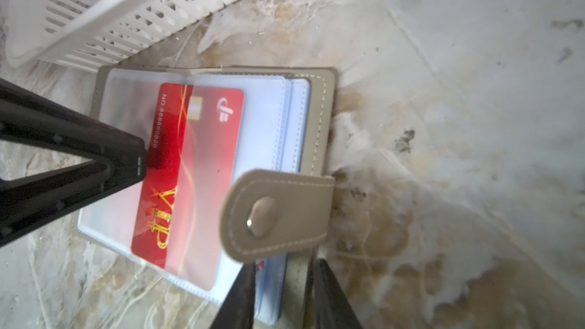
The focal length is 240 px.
Horizontally, the card holder near (318,118) is offset from the gripper to the right.
Using the gripper's own axes, the move from the fingertips to the red credit card near (192,180) is 4.6 cm to the left, 1.9 cm up and 3.3 cm forward.
In the camera picture, the vertical way to aim at the card holder near (318,118) is up.
